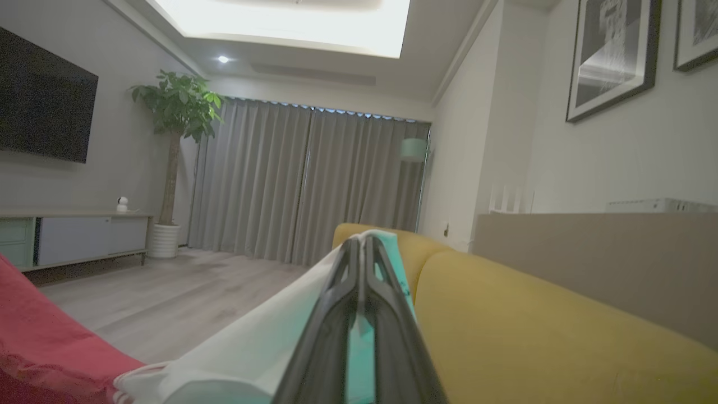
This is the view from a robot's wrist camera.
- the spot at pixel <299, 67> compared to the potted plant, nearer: potted plant
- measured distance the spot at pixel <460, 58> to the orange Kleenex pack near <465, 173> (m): not in this picture
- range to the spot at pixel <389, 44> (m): 2.52
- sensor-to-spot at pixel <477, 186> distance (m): 1.63
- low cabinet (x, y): <73, 236>
